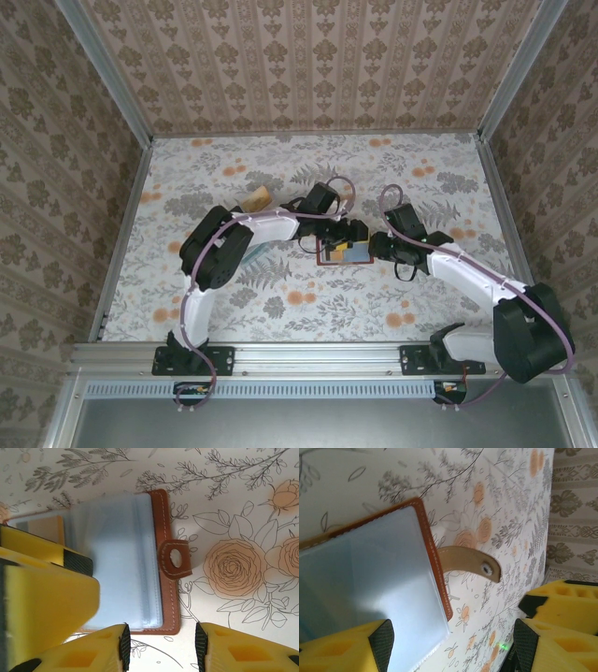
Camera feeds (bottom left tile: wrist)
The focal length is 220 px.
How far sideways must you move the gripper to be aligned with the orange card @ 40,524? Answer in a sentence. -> To line the gripper up with the orange card @ 40,524, it needs to move 10.5 centimeters to the left.
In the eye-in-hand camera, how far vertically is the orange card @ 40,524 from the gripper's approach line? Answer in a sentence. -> Viewed through the wrist-mounted camera, the orange card @ 40,524 is displaced vertically from the gripper's boresight by 1.4 centimeters up.
